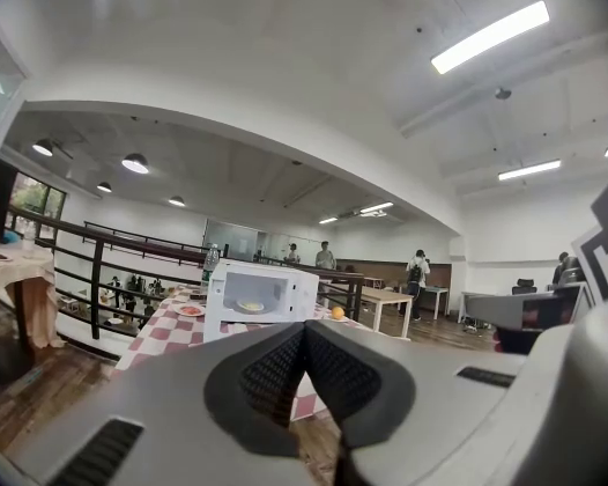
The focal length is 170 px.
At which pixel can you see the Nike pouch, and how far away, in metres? no Nike pouch in view
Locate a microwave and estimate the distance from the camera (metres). [256, 304], 0.83 meters
